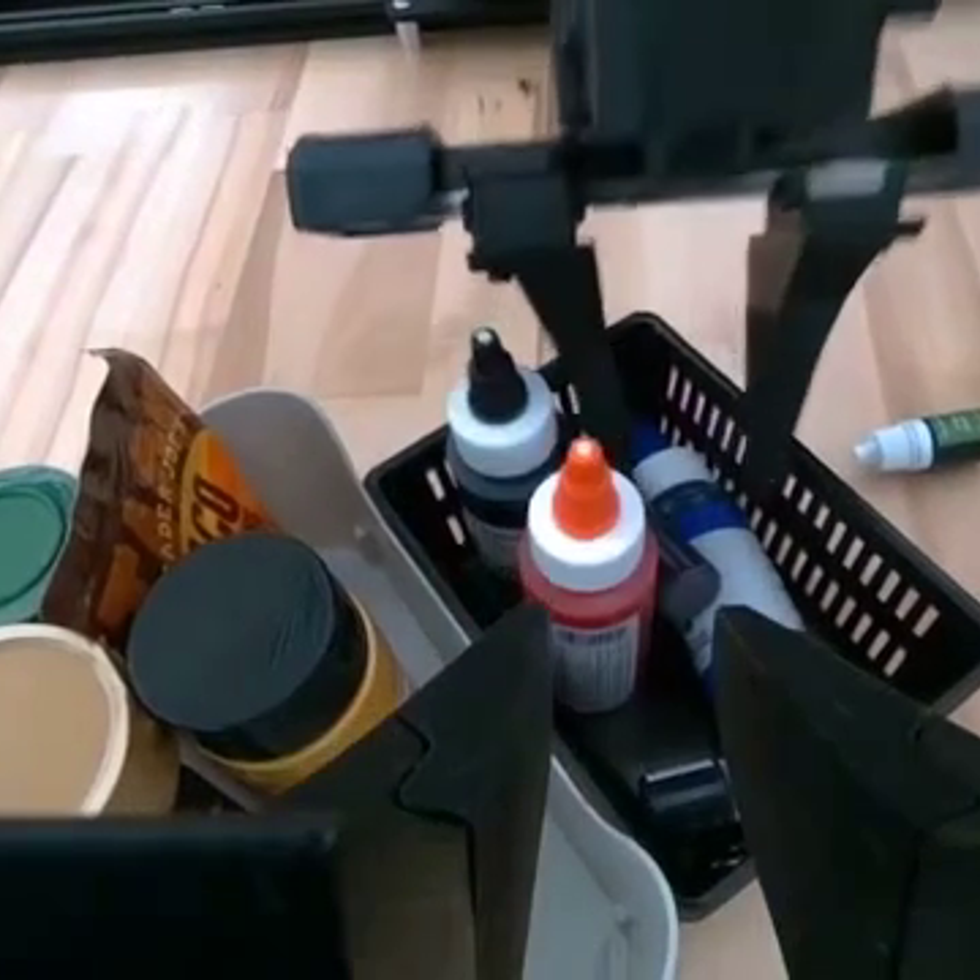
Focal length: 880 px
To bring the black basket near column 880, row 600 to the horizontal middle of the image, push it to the left.
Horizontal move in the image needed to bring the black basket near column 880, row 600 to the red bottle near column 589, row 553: left.
